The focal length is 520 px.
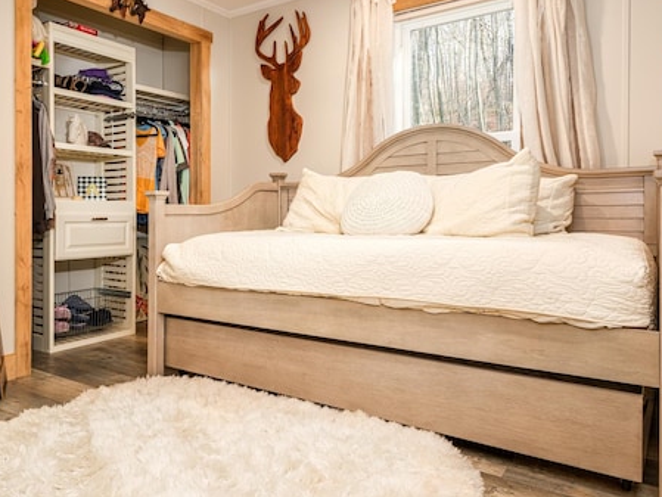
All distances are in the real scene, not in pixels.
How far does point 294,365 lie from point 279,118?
204 centimetres

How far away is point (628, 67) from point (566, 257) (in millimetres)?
1441

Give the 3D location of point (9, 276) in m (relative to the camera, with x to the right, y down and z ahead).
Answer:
(-1.56, 0.14, 2.42)

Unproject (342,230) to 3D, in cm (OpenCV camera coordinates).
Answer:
(5, -9, 245)

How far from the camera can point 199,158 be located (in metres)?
3.55

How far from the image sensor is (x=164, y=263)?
2.24 meters

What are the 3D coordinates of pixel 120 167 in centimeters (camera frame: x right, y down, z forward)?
(-140, -54, 333)

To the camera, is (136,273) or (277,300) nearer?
(277,300)

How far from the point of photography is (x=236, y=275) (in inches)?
79.1

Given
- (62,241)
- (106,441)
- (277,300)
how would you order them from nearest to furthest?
(106,441) < (277,300) < (62,241)

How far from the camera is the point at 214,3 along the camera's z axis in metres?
3.51

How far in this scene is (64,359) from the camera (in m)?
2.68

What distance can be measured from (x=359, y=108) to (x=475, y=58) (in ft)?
2.29

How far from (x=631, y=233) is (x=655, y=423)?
74 centimetres

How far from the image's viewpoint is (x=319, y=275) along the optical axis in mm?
1816

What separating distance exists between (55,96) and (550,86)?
8.83 ft

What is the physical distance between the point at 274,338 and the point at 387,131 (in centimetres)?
155

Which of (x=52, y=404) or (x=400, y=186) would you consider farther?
(x=400, y=186)

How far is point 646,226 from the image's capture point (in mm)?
2166

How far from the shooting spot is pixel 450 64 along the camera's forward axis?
297 cm

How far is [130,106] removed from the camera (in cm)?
324

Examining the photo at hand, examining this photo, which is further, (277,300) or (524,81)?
(524,81)

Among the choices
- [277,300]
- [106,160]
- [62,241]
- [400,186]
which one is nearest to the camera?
[277,300]
